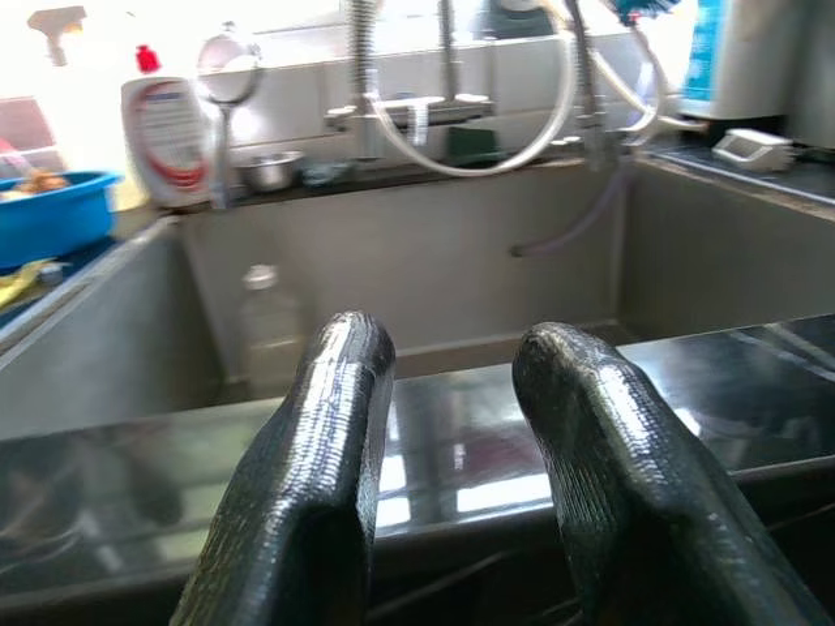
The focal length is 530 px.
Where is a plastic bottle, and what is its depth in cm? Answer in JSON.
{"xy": [166, 133], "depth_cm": 54.5}
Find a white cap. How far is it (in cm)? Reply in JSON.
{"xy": [262, 277], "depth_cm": 54.7}
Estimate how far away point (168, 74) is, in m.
0.531
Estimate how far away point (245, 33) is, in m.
0.569
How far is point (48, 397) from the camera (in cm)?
32.2
